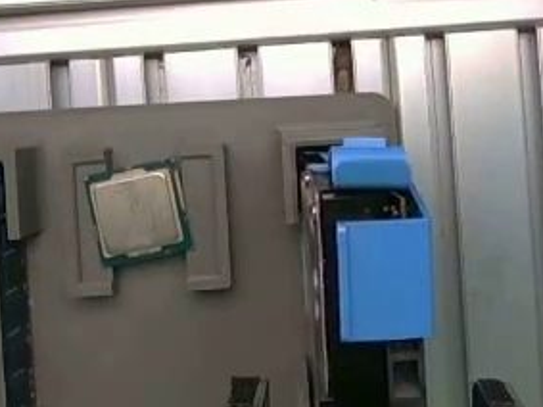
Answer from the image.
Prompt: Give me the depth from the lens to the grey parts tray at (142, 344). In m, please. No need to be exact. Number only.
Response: 0.31

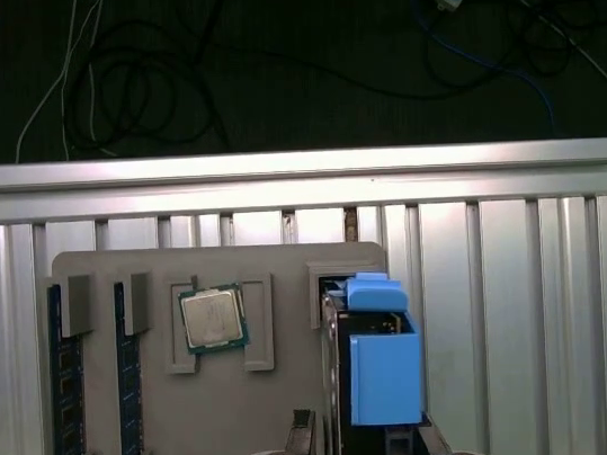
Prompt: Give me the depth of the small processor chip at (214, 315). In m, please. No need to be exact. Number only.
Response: 0.26

